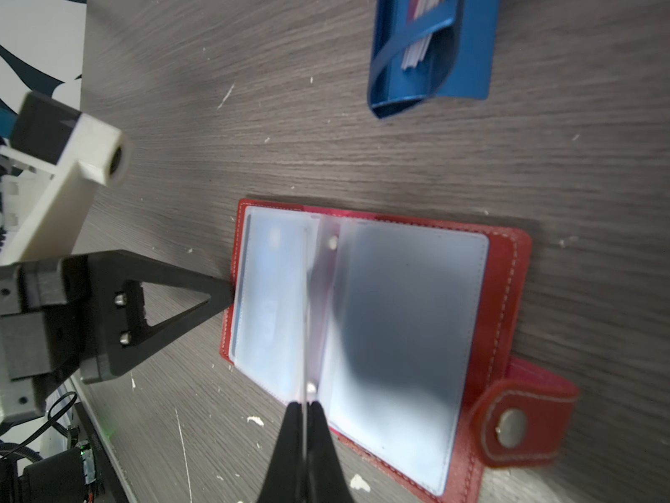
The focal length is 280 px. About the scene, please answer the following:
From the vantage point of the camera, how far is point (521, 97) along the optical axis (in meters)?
0.105

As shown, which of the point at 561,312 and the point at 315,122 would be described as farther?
the point at 315,122

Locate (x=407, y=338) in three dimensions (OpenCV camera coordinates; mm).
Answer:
(27, 31, 111)

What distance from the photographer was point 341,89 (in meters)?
0.146

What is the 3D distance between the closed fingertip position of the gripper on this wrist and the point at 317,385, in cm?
4.2

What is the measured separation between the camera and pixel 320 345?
13.4 centimetres

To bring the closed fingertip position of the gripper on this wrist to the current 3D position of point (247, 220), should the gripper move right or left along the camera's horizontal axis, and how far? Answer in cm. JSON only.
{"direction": "left", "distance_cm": 4.5}

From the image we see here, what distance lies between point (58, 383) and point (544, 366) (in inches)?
8.35

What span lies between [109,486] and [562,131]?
0.482 m

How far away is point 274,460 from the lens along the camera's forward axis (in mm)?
67

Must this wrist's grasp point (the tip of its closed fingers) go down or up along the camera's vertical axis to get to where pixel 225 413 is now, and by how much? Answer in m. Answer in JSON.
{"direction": "down", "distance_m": 0.059}

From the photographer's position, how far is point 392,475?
0.124 m

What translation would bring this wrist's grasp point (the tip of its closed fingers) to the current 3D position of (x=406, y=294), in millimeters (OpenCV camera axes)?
(36, -35, 18)

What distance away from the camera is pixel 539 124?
10.2cm

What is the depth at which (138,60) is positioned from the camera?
29.6 cm

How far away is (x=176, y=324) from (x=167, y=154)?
16.5 cm

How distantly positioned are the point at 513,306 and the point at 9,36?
29.24 inches

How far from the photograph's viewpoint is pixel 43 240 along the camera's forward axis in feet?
0.445

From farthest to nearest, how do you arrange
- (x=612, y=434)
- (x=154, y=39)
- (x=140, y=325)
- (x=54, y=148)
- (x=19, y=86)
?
(x=19, y=86) → (x=154, y=39) → (x=140, y=325) → (x=54, y=148) → (x=612, y=434)

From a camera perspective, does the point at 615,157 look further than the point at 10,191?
No

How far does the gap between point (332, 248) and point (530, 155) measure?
0.080 meters

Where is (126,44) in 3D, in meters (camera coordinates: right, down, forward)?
(-0.257, -0.238, 0.324)

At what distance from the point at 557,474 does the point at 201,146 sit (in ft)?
0.859

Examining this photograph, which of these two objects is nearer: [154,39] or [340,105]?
[340,105]

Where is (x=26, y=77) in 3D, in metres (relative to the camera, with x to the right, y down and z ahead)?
(-0.521, -0.276, 0.430)

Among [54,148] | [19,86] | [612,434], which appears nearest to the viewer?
[612,434]

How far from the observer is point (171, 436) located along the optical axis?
9.40 inches
